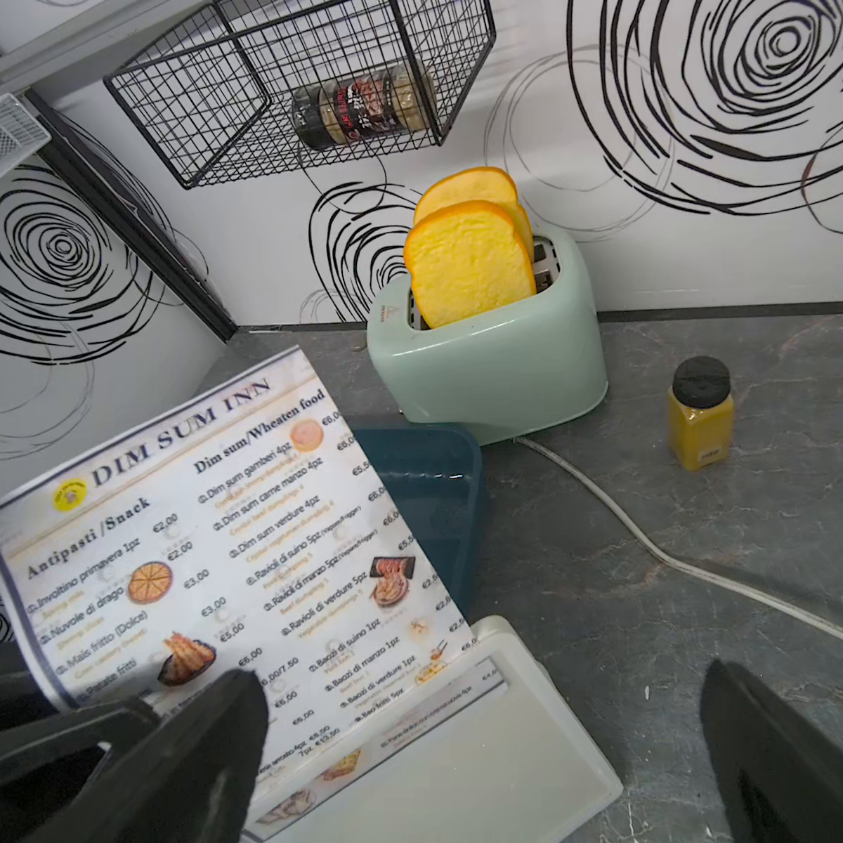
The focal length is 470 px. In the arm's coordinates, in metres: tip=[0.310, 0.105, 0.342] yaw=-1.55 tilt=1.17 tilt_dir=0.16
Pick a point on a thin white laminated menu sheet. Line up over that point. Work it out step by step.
Thin white laminated menu sheet: pixel (212, 549)
Going straight down, the gripper lands at: (625, 794)
Offset right in the picture ≈ -0.132 m
Offset up in the picture ≈ 0.064 m
Picture right, in the arm's axes = (cos(yaw), sin(yaw)) = (cos(-1.55), sin(-1.55)) = (0.021, -1.000)
Picture up, in the arm's axes = (-sin(yaw), cos(yaw)) = (1.000, 0.021)
Move = offset right × picture right + offset up × picture up = -0.132 × (0.021, -1.000) + 0.064 × (1.000, 0.021) = (0.061, 0.133) m
Goal = tip + move = (0.310, 0.105) + (0.061, 0.133) = (0.371, 0.238) m
Distance to move = √(0.061² + 0.133²) = 0.146 m
Lined up to begin with (within 0.02 m)? 0.146 ≥ 0.02, so no
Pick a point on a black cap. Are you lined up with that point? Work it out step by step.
Black cap: pixel (700, 376)
Going straight down, the gripper lands at: (625, 794)
Offset right in the picture ≈ 0.113 m
Offset up in the picture ≈ 0.250 m
Picture right, in the arm's axes = (cos(yaw), sin(yaw)) = (cos(-1.55), sin(-1.55)) = (0.021, -1.000)
Picture up, in the arm's axes = (-sin(yaw), cos(yaw)) = (1.000, 0.021)
Move = offset right × picture right + offset up × picture up = 0.113 × (0.021, -1.000) + 0.250 × (1.000, 0.021) = (0.252, -0.108) m
Goal = tip + move = (0.310, 0.105) + (0.252, -0.108) = (0.562, -0.003) m
Distance to move = √(0.252² + (-0.108)²) = 0.274 m
Lined up (within 0.02 m)? 0.274 ≥ 0.02, so no
